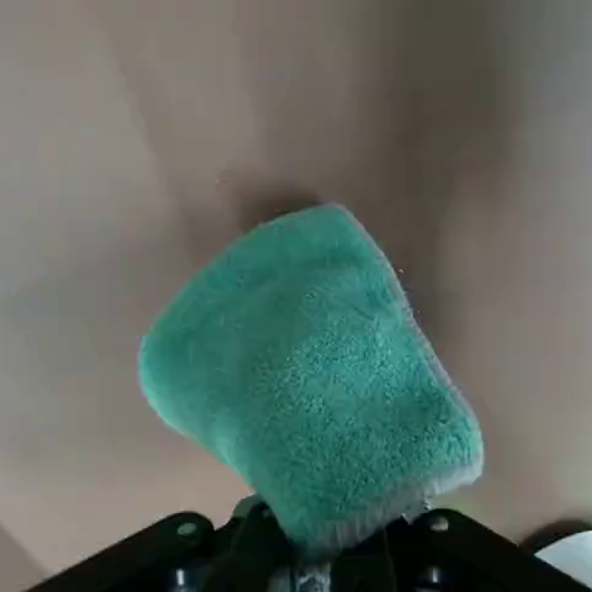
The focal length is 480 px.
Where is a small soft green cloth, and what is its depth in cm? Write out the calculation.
Location: (289, 360)
Opposite edges: (201, 445), (416, 325)
Apparent size = √((416 - 201)² + (445 - 325)²) = 246 px
Real size ≈ 6.8 cm
Depth = focal length · real size / apparent size = 480 · 6.8 / 246 = 13.3 cm
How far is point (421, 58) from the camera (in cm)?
19.0
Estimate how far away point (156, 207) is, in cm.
18.4
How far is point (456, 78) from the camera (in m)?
0.20
